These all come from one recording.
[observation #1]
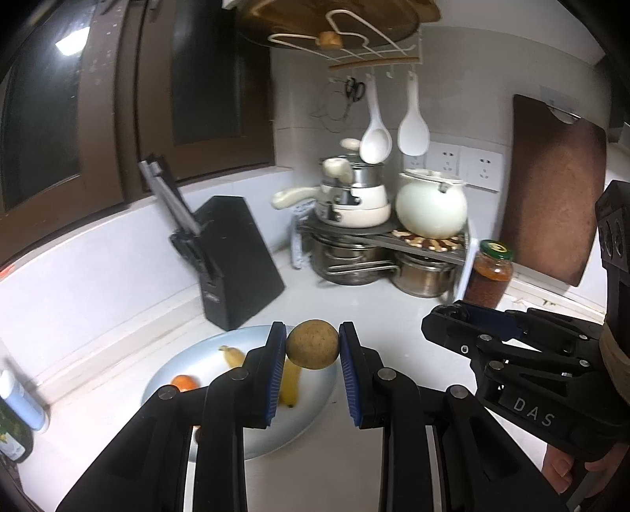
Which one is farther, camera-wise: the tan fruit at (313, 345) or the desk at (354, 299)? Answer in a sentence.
The desk is more distant.
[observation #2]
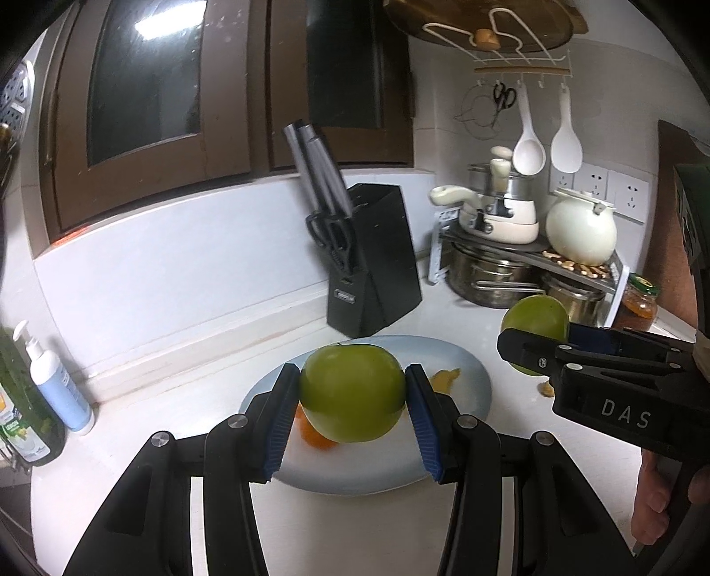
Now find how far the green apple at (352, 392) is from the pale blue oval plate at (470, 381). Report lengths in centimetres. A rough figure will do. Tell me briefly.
28 centimetres
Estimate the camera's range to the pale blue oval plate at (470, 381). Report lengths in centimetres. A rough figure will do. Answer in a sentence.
It's about 32 centimetres away.
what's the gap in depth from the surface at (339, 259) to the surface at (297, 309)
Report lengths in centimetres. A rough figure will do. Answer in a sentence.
The surface at (297, 309) is 7 centimetres farther back.
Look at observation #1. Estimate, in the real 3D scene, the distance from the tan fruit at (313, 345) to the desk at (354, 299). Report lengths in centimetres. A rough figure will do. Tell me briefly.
Roughly 41 centimetres in a straight line.
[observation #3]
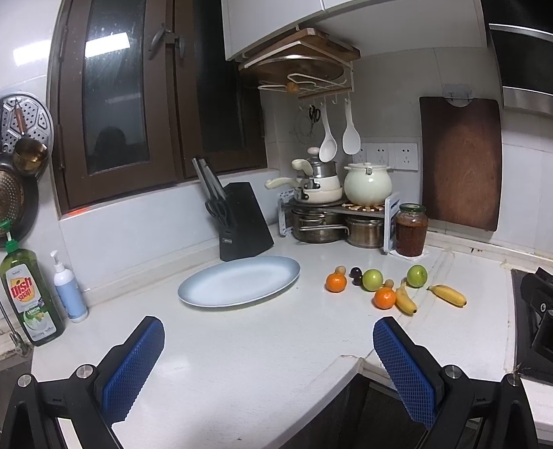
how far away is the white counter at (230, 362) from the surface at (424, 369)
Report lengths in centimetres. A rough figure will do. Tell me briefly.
~36 centimetres
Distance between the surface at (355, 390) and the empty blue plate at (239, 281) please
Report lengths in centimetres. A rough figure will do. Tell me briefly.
Around 39 centimetres, point to point.
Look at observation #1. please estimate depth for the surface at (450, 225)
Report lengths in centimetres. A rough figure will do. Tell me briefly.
Looks like 42 centimetres.
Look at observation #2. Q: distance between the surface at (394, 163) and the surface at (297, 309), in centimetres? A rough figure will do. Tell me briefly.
Roughly 39 centimetres.
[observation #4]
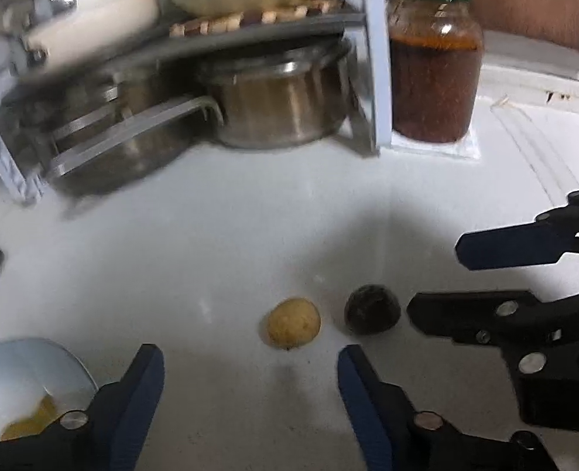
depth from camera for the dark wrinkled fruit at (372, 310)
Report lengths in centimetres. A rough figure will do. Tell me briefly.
17 centimetres, roughly.
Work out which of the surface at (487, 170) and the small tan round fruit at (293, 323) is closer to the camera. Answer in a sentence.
The closer one is the small tan round fruit at (293, 323).
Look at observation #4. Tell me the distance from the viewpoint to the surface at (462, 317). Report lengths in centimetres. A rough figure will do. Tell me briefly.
Close to 11 centimetres.
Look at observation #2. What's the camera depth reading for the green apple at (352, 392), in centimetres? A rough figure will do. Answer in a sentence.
The green apple at (352, 392) sits about 10 centimetres away.
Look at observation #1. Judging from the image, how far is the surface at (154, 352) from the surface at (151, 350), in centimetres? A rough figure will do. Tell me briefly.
Estimated: 1 centimetre.
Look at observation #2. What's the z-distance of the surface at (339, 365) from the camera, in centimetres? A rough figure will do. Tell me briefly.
Depth: 10 centimetres.
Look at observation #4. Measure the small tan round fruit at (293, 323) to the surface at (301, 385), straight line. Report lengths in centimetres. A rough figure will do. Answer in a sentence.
That's roughly 3 centimetres.
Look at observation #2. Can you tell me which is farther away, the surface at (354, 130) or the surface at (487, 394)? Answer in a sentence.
I'd go with the surface at (354, 130).
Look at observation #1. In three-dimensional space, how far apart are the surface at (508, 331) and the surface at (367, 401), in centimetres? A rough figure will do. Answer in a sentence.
I'd say 12 centimetres.
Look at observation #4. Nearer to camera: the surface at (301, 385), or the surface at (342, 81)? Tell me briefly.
The surface at (301, 385), I think.
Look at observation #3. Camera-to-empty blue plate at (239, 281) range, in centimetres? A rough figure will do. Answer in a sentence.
Its depth is about 63 centimetres.
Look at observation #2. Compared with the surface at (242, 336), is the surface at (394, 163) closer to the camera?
No.
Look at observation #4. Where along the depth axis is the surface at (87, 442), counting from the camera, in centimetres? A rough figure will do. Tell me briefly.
About 6 centimetres from the camera.
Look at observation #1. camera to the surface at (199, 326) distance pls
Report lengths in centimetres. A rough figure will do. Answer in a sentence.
It's about 44 centimetres away.
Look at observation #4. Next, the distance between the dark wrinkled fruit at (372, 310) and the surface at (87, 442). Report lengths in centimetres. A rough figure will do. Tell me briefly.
14 centimetres
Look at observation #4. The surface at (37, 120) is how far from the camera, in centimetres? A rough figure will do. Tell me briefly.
27 centimetres.
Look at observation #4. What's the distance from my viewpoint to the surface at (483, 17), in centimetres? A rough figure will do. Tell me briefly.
Estimated at 31 centimetres.
